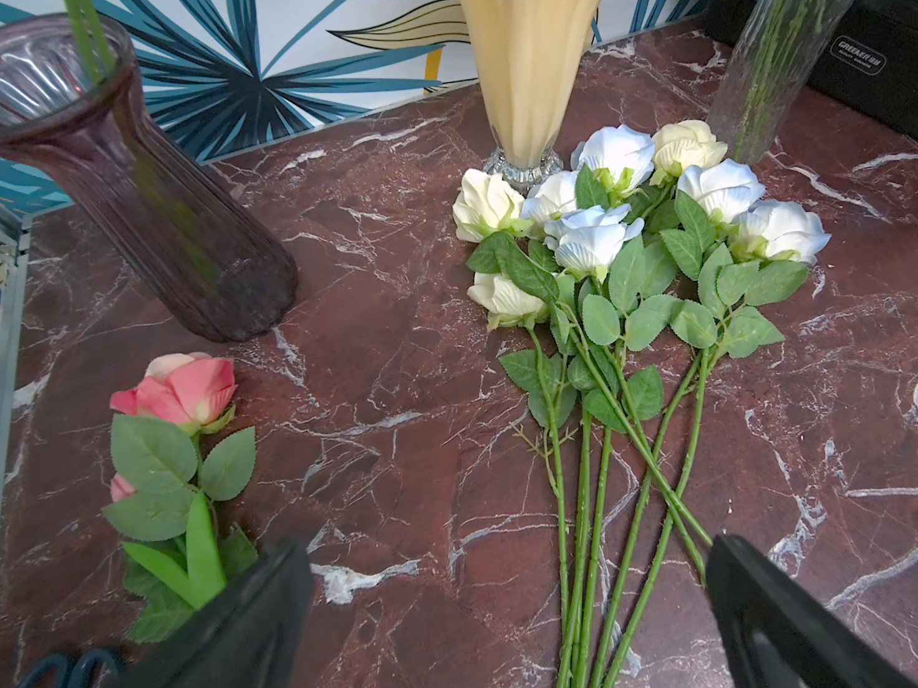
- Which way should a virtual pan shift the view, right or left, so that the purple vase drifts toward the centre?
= left
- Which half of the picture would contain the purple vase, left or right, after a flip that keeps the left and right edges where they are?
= left
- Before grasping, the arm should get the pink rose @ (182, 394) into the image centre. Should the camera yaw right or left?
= left
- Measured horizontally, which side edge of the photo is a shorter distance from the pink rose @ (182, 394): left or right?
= left
